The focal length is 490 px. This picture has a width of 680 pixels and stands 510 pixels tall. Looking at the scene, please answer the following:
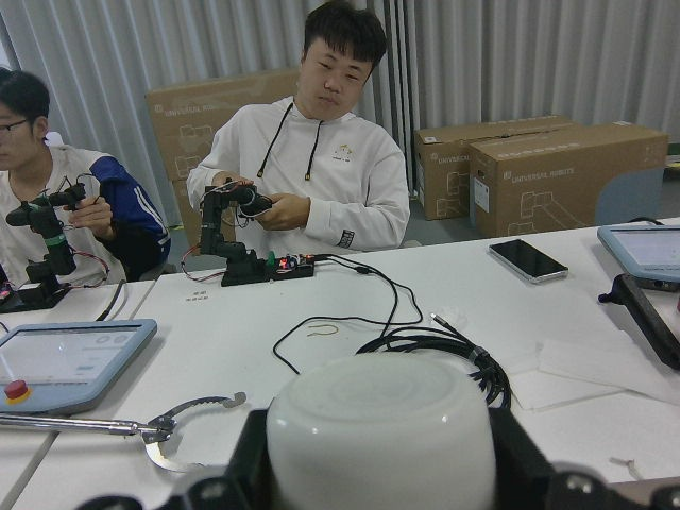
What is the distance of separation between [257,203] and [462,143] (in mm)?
1929

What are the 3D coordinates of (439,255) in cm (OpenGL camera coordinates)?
(20.7, -0.1, -105.1)

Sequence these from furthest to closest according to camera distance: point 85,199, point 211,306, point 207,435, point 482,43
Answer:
point 482,43 > point 85,199 > point 211,306 > point 207,435

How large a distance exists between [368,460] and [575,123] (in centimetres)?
317.1

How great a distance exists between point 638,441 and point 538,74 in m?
2.934

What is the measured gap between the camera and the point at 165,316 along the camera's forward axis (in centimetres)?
96.1

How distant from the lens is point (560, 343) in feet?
2.458

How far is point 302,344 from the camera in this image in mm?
826

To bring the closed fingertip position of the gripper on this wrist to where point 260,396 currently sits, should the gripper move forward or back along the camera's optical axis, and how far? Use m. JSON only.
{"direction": "forward", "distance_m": 0.564}

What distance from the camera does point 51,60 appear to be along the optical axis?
2902mm

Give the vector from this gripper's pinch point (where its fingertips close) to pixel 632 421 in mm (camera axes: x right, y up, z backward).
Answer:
(346, -147, -447)

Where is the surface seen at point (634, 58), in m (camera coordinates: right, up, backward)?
(1.798, 1.206, -3.019)

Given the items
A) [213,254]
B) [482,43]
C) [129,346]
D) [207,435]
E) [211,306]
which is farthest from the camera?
[482,43]

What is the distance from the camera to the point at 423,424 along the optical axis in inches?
4.25

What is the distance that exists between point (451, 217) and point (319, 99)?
1886 millimetres

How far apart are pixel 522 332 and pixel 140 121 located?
290.9 cm

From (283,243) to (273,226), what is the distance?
0.185 ft

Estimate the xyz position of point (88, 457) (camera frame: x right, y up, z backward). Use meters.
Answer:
(-0.337, -0.269, -0.654)

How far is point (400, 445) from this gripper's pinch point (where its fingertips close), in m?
0.057

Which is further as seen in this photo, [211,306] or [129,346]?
[211,306]

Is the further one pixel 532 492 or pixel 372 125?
pixel 372 125

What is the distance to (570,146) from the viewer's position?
2.463m

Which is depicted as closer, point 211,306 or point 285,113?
point 211,306

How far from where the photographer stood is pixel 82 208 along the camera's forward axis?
112.7 centimetres

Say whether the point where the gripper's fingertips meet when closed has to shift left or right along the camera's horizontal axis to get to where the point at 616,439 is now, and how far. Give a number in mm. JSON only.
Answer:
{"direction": "right", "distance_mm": 316}

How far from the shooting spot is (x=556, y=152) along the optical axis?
95.10 inches

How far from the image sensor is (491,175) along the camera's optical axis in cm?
250.1
